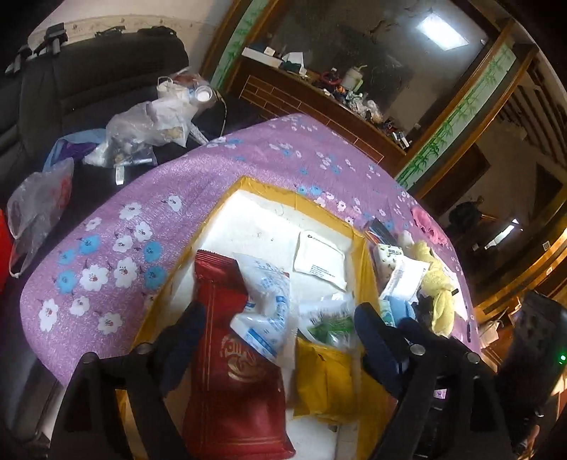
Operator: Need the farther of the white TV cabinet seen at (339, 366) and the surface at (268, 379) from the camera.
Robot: not in the image
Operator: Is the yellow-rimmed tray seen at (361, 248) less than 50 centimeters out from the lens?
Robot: yes
